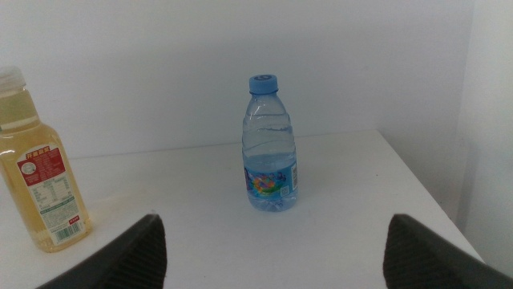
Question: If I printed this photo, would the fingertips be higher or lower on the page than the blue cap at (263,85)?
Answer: lower

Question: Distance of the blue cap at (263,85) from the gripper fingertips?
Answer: 11.4in

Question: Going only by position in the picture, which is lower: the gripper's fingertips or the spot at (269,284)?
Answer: the spot at (269,284)

